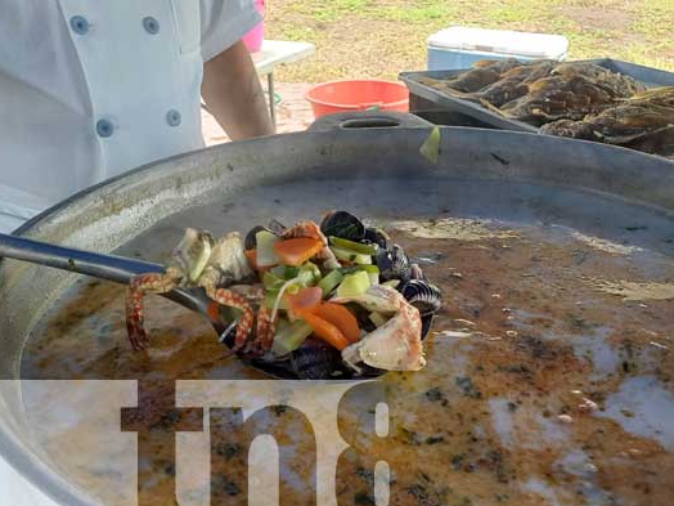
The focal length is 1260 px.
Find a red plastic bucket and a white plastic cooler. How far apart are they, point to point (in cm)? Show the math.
Red plastic bucket: pixel (358, 97), depth ≈ 483.3 cm
White plastic cooler: pixel (490, 46), depth ≈ 465.3 cm
Gap in the image plane ≈ 51.4 cm
Depth gap = 483.3 − 465.3 = 18.0 cm
Total distance = √(gap in the image plane² + depth gap²) = √(51.4² + 18.0²) = 54.5 cm
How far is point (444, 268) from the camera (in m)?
2.330
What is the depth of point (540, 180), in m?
2.557
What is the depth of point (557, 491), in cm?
191.8
